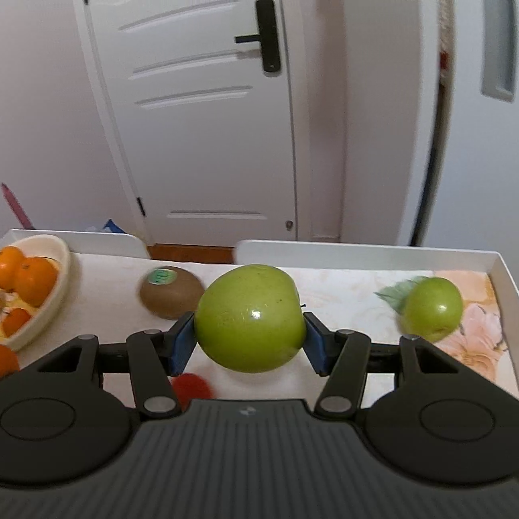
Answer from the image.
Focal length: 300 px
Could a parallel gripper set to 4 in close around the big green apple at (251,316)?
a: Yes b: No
a

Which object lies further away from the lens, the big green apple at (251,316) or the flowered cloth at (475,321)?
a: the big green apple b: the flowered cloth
b

